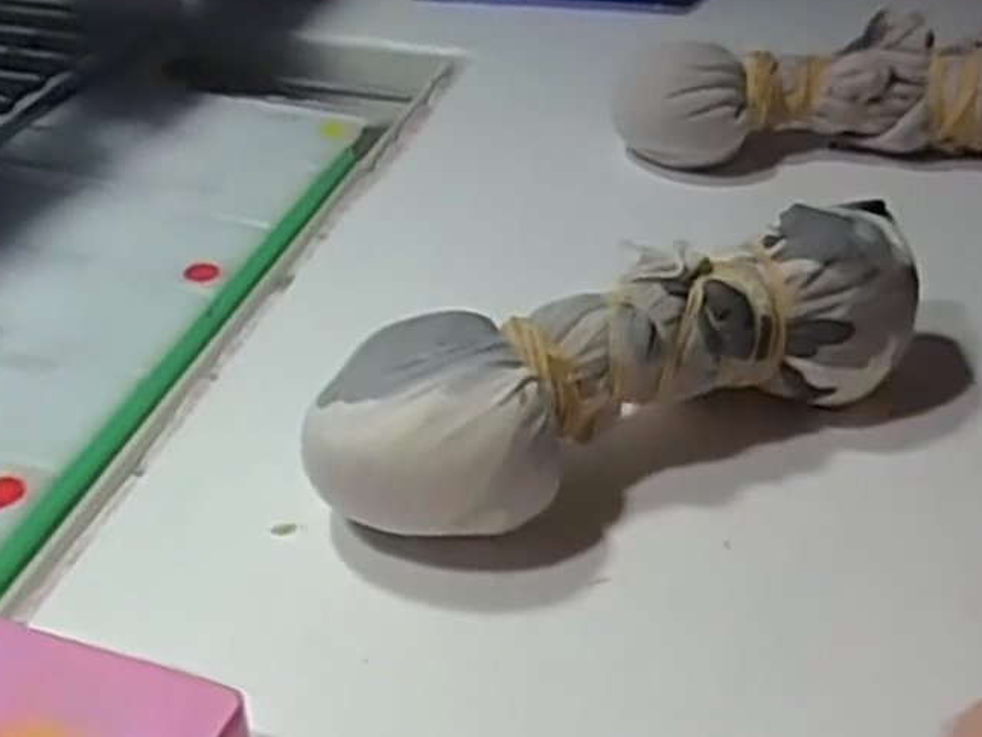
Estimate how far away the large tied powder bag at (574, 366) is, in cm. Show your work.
Opposite edges: (305, 471), (919, 289)
Physical size ≈ 15.6 cm
Size in the image = √((919 - 305)² + (471 - 289)²) = 640 px
Focal length ≈ 1200 px
Distance = focal length · physical size / size in the image = 1200 · 15.6 / 640 = 29.2 cm
